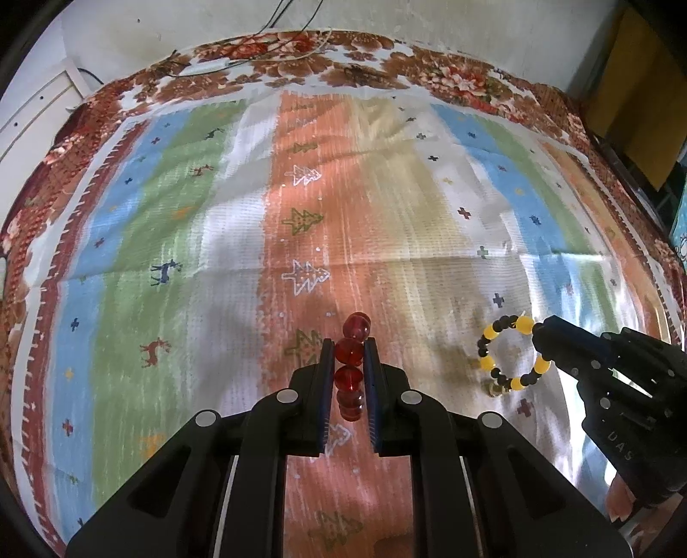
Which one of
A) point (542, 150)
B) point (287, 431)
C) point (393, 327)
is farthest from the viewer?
point (542, 150)

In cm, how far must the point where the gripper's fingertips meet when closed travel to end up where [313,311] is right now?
9.0

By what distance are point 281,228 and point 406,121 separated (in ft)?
1.034

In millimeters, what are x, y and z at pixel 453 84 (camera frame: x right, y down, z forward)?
(289, -549, 532)

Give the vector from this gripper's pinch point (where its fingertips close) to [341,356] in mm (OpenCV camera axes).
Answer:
(-3, -2, -13)

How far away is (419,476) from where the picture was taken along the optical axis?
0.049m

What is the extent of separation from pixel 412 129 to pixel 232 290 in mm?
373

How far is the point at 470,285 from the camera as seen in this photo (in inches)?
9.55

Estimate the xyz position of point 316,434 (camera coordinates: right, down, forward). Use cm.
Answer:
(-0.9, 4.3, 6.6)

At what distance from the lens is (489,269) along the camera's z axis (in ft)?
0.833

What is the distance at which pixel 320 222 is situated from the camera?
26.1 centimetres

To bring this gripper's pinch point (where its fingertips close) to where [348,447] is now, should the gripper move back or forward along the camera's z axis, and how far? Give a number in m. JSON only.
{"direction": "forward", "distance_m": 0.035}

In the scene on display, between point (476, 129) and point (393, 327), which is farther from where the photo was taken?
point (476, 129)

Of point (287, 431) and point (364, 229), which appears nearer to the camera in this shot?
point (287, 431)

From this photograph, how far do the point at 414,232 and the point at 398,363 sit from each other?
0.137 m

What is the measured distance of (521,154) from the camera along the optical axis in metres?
0.422

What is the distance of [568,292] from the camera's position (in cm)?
25.9

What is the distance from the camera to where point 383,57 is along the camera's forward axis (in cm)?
52.2

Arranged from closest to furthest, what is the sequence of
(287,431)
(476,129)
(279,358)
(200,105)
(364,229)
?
(287,431) → (279,358) → (364,229) → (200,105) → (476,129)

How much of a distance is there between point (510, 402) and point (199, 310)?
289 millimetres

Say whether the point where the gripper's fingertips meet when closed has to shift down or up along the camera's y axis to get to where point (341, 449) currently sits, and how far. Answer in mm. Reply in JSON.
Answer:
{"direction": "down", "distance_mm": 86}

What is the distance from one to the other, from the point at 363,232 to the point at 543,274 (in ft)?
0.758

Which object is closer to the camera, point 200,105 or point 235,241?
point 235,241

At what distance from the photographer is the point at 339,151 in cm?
32.3

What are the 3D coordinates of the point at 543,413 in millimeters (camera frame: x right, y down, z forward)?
(190, 127, 181)

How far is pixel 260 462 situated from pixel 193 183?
327 mm

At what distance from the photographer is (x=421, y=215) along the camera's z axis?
0.279 meters
